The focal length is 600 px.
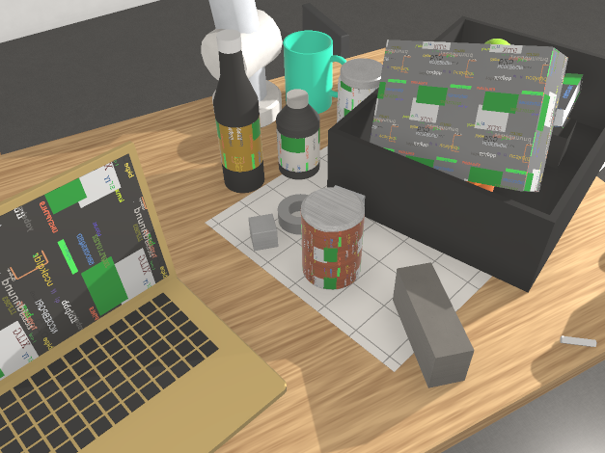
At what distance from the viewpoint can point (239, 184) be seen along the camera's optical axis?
868 millimetres

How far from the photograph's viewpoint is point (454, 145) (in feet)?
2.39

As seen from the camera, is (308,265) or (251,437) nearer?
(251,437)

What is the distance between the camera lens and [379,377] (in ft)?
2.16

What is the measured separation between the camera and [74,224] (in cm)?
62.4

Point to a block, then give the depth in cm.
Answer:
[431,325], 63.5 cm

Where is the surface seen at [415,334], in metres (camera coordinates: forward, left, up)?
(0.663, -0.124, -0.119)

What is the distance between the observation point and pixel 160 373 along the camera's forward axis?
65.4cm

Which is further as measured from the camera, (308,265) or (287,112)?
(287,112)

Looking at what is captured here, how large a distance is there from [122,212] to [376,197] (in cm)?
32.8

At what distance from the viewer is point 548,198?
0.85 m

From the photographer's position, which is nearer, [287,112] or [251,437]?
[251,437]

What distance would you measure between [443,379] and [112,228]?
1.280 feet

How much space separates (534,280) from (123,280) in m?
0.49

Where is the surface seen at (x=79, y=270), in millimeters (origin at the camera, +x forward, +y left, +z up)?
(651, 238, -47)

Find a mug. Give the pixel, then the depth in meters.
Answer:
(311, 66), 0.956 meters

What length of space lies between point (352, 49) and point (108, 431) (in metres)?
2.46

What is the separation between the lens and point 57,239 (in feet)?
2.03

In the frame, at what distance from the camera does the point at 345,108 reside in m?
0.93

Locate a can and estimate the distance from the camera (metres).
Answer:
(332, 237), 0.677 metres
